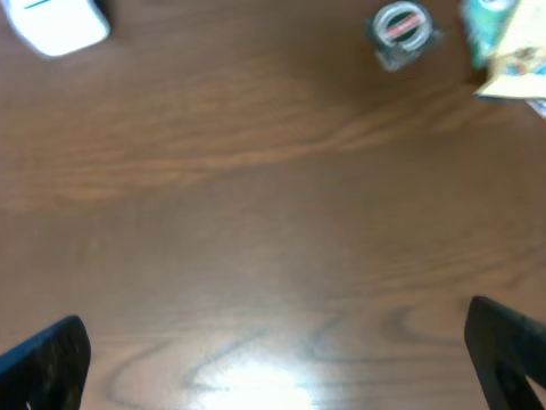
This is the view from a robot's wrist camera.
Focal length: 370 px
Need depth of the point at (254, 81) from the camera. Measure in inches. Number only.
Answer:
17.3
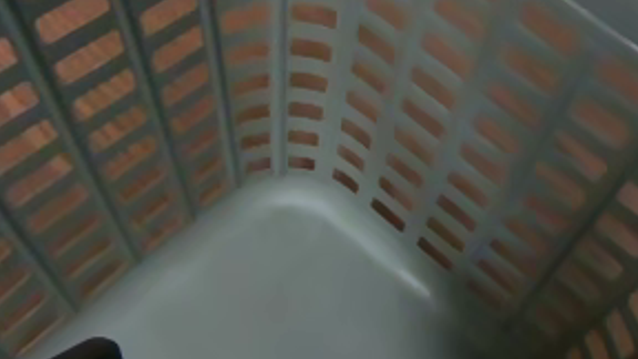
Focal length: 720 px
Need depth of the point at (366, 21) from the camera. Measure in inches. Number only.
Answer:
11.4
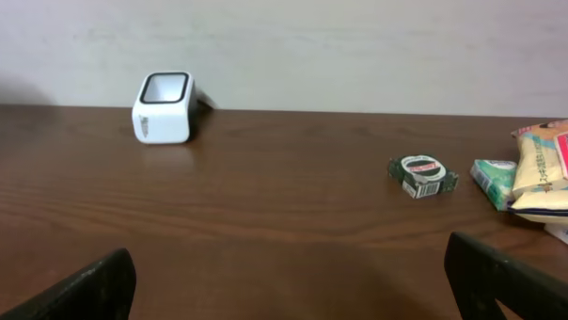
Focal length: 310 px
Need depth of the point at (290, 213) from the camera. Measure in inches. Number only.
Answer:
14.2
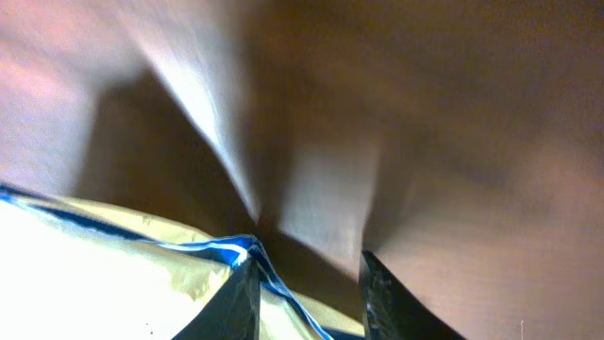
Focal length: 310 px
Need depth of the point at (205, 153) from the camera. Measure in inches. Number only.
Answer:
3.2
